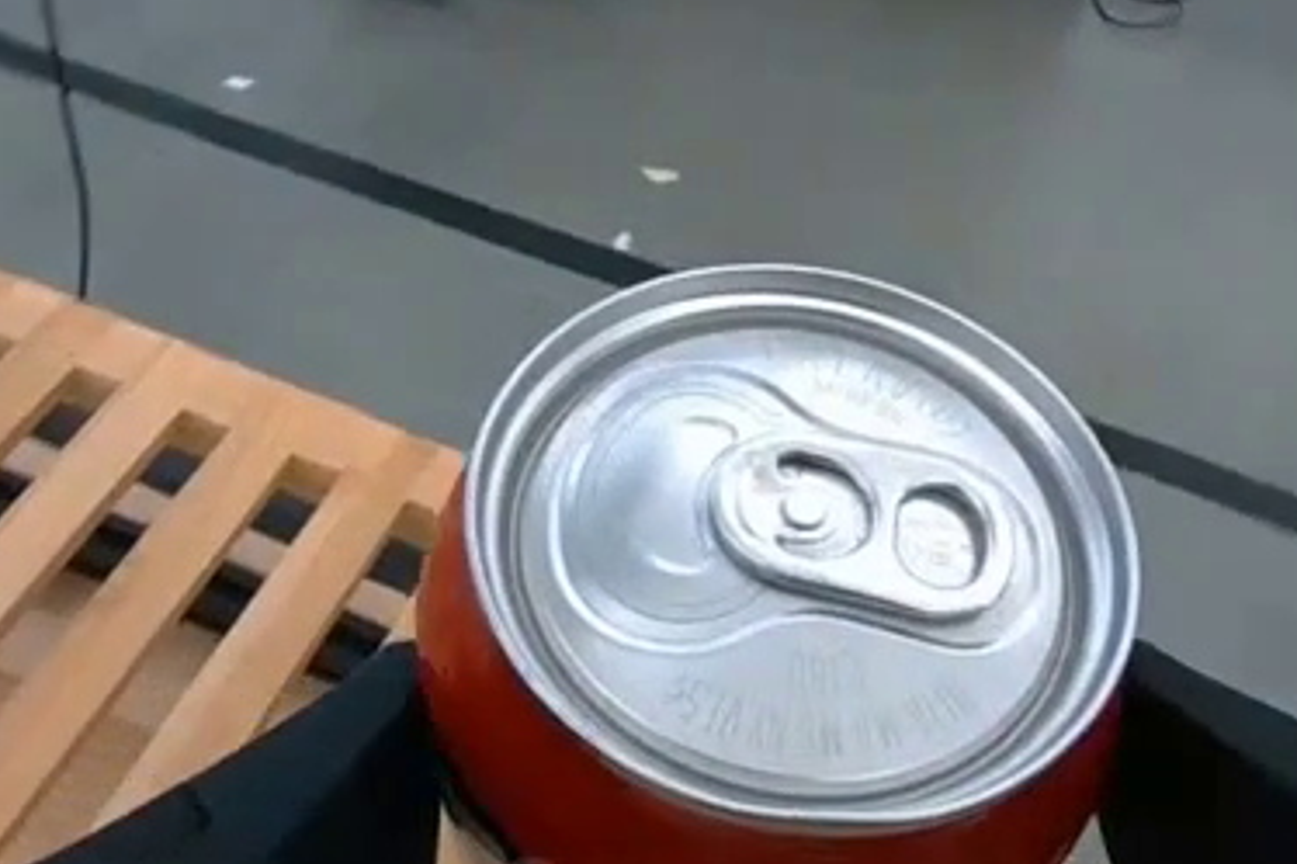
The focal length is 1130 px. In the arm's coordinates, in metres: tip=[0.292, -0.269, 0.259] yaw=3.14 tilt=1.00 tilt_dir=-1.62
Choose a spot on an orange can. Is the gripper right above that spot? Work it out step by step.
Orange can: at (771, 556)
Spot straight below the gripper: (781, 681)
Error right in the picture ≈ -0.005 m
Error up in the picture ≈ -0.003 m
Picture right, in the arm's axes = (cos(yaw), sin(yaw)) = (cos(3.14), sin(3.14)) = (-1.000, 0.002)
Picture up, in the arm's axes = (-sin(yaw), cos(yaw)) = (-0.002, -1.000)
Move = error right × picture right + error up × picture up = -0.005 × (-1.000, 0.002) + (-0.003) × (-0.002, -1.000) = (0.005, 0.003) m
Target = tip + move = (0.292, -0.269) + (0.005, 0.003) = (0.297, -0.266) m
Distance to move = √(0.005² + 0.003²) = 0.006 m
Lined up (within 0.02 m)? 0.006 < 0.02, so yes
